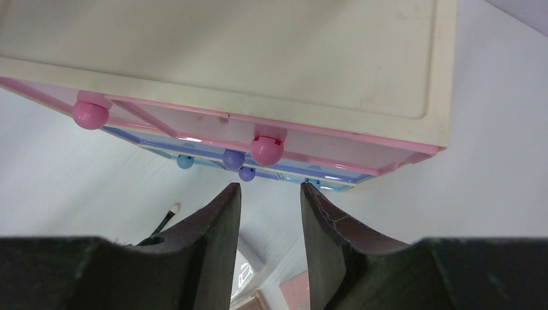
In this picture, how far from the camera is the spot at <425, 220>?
about 328 mm

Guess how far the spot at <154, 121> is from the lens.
about 171 mm

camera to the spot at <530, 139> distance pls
about 337 mm

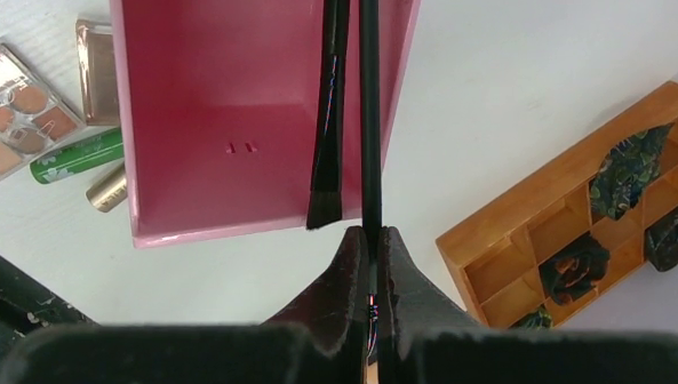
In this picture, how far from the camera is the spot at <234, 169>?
about 167 mm

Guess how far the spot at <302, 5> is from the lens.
about 192 mm

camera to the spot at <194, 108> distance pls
about 193 mm

